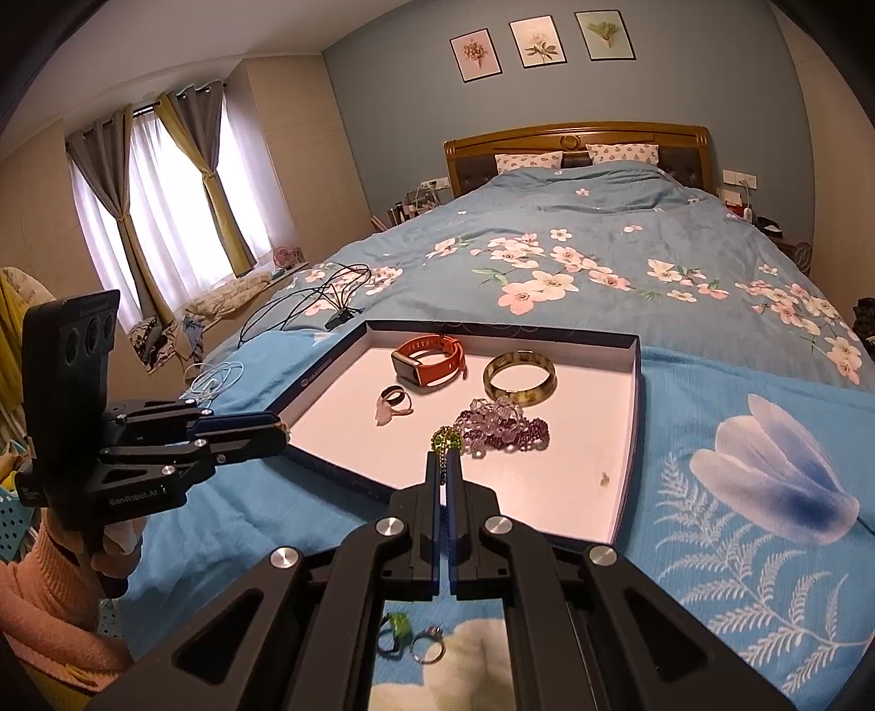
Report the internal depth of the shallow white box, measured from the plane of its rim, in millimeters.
About 23 mm
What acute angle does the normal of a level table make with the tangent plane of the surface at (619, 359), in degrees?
About 27°
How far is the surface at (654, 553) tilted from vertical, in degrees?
About 90°
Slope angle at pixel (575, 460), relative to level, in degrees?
About 0°
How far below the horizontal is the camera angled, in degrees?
About 32°
